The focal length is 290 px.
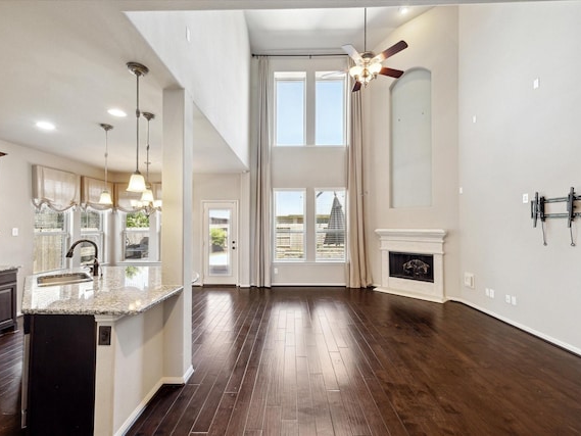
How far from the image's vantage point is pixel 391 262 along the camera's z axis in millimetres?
6329

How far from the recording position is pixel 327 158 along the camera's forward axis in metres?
6.95

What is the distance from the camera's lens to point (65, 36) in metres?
1.79

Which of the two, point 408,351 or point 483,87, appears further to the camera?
point 483,87

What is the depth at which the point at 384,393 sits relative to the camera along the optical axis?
2.46 meters

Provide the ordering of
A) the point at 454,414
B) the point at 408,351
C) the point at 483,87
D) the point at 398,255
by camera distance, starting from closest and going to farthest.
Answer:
the point at 454,414, the point at 408,351, the point at 483,87, the point at 398,255

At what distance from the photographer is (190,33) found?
2.65 meters

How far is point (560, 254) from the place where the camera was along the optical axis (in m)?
3.51

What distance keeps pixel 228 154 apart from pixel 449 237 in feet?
14.4

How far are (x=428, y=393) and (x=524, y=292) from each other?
8.48ft

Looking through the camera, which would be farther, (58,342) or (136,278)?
(136,278)

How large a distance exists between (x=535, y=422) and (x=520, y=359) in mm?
1195

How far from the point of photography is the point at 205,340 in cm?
352

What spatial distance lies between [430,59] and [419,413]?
6.15 metres

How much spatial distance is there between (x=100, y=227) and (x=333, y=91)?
649 centimetres

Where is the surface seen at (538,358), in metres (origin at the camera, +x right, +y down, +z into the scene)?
(2.62, 1.49, 3.14)

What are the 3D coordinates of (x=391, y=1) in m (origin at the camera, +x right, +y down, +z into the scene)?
(0.58, -1.24, 1.67)

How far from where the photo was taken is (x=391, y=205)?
6400 millimetres

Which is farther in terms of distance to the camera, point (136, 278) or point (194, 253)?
point (194, 253)

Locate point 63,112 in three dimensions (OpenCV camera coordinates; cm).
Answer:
(-252, -117, 314)

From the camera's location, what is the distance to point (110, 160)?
562 cm

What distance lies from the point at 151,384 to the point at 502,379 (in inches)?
122

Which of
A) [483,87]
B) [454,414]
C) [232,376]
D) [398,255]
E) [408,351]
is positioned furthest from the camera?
[398,255]
